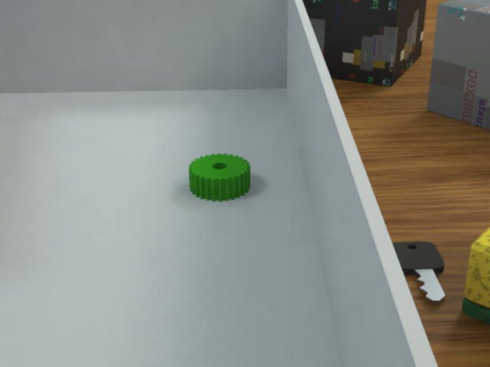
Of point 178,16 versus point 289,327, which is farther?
point 178,16

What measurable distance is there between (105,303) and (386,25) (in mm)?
295

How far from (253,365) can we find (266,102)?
0.252 m

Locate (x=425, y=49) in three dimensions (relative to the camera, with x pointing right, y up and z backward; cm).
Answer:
(14.4, 10.7, -58.1)

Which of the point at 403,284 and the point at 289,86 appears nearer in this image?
the point at 403,284

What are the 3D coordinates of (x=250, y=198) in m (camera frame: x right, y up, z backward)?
(0.003, -0.007, -0.354)

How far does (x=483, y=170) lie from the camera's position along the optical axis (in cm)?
38.4

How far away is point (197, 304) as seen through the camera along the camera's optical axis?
0.278 m

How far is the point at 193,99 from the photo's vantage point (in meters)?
0.478

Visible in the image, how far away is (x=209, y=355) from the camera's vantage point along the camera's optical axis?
251mm

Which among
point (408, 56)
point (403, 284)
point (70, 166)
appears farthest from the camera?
point (408, 56)

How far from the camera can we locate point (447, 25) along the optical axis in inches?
16.97

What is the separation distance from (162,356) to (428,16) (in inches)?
20.20

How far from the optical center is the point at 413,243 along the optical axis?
1.031 feet

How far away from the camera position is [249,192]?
0.359 m

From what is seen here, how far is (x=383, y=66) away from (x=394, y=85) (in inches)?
0.65

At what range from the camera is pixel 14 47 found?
1.567 feet

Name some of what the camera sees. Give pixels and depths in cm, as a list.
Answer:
- key (423, 267): 29.7 cm
